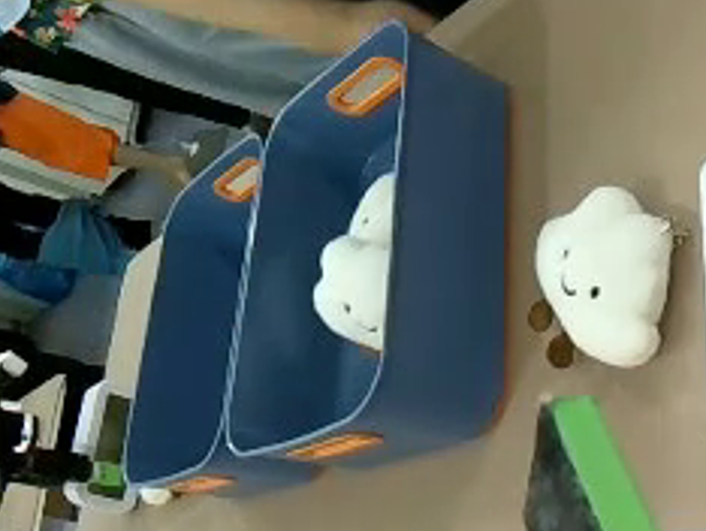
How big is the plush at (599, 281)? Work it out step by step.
True size ~ 9.1 cm
Edge pixels: (589, 355), (612, 188)
Size in the image = sqrt((612 - 589)**2 + (355 - 188)**2) = 169 px
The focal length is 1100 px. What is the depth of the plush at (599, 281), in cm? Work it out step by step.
Depth = focal length * true size / size in the image = 1100 * 9.1 / 169 = 59.2 cm
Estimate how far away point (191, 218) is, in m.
1.002
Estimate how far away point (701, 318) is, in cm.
52.6
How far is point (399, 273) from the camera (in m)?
0.621
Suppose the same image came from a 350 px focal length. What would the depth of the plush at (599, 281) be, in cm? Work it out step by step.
Depth = focal length * true size / size in the image = 350 * 9.1 / 169 = 18.8 cm
